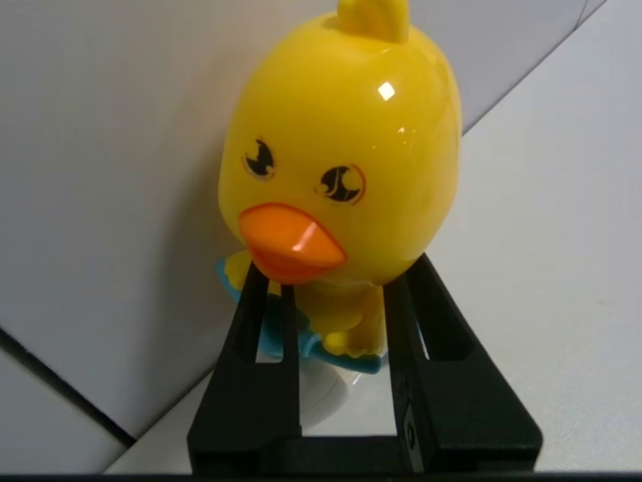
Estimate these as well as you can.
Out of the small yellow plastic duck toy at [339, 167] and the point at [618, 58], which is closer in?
the small yellow plastic duck toy at [339, 167]

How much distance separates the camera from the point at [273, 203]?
~8.5 centimeters

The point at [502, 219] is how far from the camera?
~21.6 centimeters

